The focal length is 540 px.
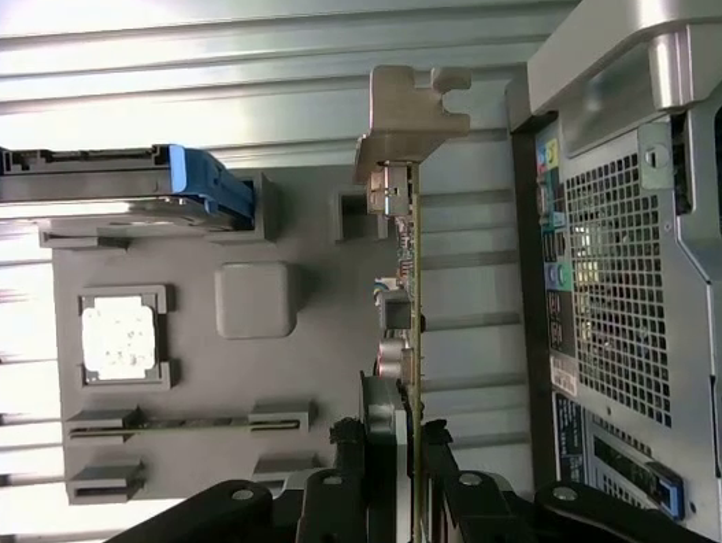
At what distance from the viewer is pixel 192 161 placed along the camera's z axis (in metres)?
0.19

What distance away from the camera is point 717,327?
182 millimetres

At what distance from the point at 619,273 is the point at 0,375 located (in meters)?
0.37

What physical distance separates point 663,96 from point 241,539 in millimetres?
195

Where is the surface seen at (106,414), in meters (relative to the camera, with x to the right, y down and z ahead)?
(-0.155, 0.087, 0.326)

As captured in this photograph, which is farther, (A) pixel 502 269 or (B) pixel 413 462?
(A) pixel 502 269

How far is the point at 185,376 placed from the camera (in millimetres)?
341

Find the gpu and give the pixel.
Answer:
[403,270]

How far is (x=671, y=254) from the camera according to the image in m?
0.20

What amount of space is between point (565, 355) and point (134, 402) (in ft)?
0.87

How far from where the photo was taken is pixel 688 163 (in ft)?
0.65

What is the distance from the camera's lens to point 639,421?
23.2cm

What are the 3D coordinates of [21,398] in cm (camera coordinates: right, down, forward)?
(-22.2, 8.3, 34.8)

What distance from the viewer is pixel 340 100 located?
1.137 feet

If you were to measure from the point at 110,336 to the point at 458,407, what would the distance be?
0.22 meters

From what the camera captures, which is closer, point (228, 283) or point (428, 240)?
point (228, 283)

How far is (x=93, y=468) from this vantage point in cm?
33.6

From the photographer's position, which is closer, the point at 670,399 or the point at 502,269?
the point at 670,399
